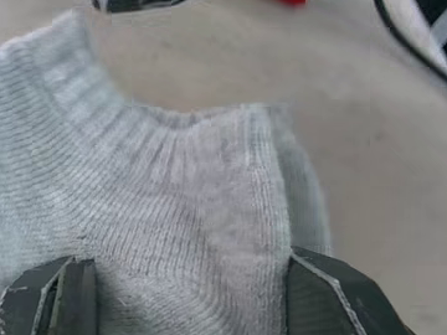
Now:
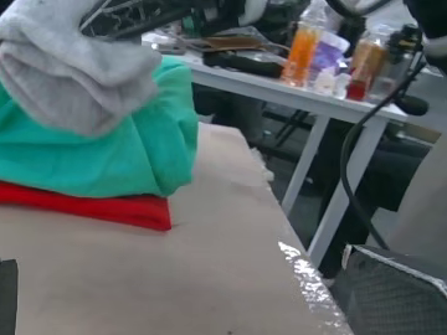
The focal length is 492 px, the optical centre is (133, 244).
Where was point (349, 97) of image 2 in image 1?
out of view
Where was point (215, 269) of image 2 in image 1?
[365, 45]
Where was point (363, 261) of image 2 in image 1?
on the gripper
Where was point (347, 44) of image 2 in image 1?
out of view
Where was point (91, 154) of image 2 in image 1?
out of view
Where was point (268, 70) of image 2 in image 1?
out of view
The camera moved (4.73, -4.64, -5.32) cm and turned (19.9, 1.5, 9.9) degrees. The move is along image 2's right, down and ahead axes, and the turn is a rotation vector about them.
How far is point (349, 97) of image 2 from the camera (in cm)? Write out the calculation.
Match in image 1: out of view, so can't triangulate
Depth by eye ≈ 116.9 cm
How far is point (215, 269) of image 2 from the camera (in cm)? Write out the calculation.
Match in image 1: (365, 45)
Lens distortion: small
Corrected for the turn = (365, 45) rotated by (-19.9, -1.5, -9.9) degrees = (311, 195)
Disparity in x = 311 - 215 = 96 px
Pixels from centre = 311 - 133 = 178 px
Depth = (focal length × move right - pixels from centre × move ahead) / disparity = (492 × 4.73 - 178 × (-5.32)) / 96 = (2327.16 - (-946.96)) / 96 = 3274.12 / 96 = 34.1 cm
